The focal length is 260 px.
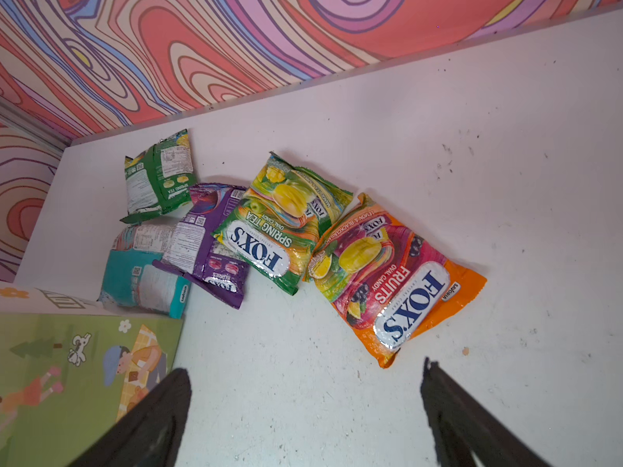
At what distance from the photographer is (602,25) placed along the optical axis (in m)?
0.352

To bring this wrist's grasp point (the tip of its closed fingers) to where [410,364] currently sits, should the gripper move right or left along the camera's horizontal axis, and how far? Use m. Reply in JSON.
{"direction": "right", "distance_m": 0.107}

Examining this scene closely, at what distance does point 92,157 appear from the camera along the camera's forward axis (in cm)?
57.5

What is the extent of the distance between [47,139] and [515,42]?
96.1 cm

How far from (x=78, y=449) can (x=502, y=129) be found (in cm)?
55.7

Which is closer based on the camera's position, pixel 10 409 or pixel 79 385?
pixel 10 409

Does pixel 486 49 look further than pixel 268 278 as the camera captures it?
Yes

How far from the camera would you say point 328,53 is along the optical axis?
1.458 feet

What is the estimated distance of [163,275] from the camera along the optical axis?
0.362 metres

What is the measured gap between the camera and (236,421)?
1.015 feet

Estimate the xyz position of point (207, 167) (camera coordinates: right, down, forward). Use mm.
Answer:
(-187, -111, 463)

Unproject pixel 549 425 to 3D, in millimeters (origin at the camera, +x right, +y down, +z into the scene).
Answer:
(210, 158, 238)

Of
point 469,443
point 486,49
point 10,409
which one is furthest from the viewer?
point 486,49

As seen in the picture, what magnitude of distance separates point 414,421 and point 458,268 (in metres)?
0.152

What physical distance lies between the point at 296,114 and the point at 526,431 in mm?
463

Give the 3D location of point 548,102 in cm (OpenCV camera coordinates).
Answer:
(29.1, -15.0, 33.2)

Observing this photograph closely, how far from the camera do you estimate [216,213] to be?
36.9 cm

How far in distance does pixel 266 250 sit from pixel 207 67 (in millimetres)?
361

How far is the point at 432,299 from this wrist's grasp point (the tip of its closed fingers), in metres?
0.217

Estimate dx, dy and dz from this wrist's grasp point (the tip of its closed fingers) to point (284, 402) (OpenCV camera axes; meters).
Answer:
(-0.030, 0.132, 0.207)

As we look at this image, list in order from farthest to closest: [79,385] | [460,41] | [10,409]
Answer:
1. [460,41]
2. [79,385]
3. [10,409]

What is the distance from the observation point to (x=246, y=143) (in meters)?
0.454

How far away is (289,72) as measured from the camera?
476 mm

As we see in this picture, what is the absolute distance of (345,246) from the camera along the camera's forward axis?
0.304 m

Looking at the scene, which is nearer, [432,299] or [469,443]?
[469,443]

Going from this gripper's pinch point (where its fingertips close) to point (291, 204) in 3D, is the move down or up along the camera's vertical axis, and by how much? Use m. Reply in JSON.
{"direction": "up", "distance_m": 0.086}

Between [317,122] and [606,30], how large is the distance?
0.385 m
